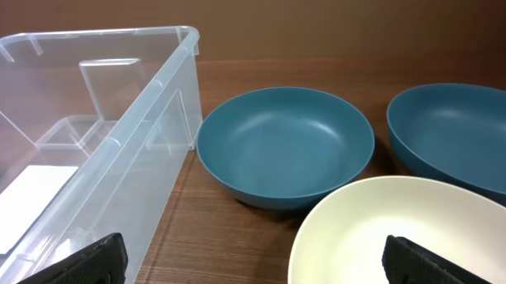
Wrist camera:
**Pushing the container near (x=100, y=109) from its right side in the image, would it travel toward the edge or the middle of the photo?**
the edge

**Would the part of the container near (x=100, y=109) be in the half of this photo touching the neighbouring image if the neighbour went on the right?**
no

